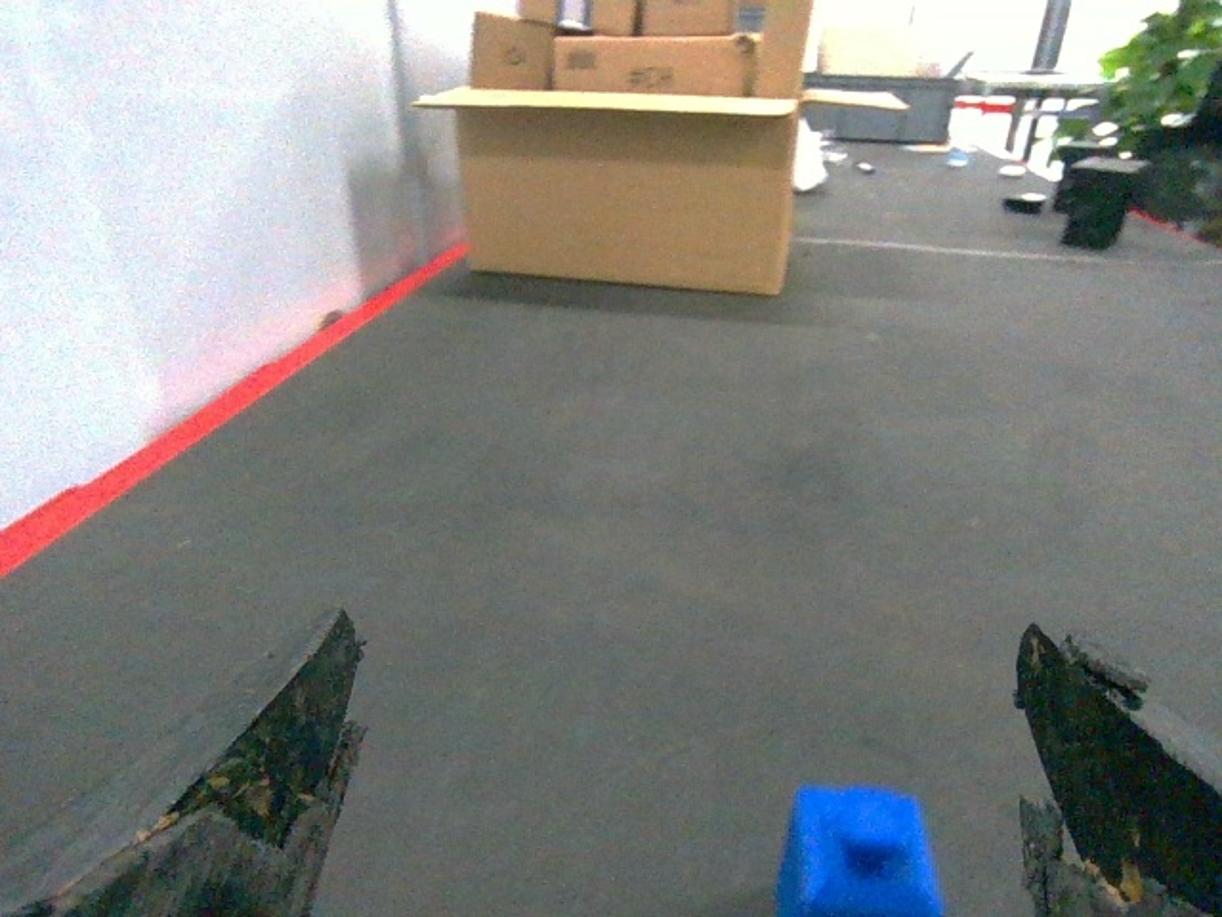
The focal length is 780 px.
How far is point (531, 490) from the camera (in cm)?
61.3
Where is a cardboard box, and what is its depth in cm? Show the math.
Position in the image: (592, 65)
Edge pixels: (554, 65), (753, 65)
Size in the image = 753 - 554 = 199 px
True size ~ 25.7 cm
Distance from the camera = focal length * true size / size in the image = 780 * 25.7 / 199 = 100.7 cm
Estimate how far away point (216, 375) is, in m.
0.772
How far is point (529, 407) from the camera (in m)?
0.750
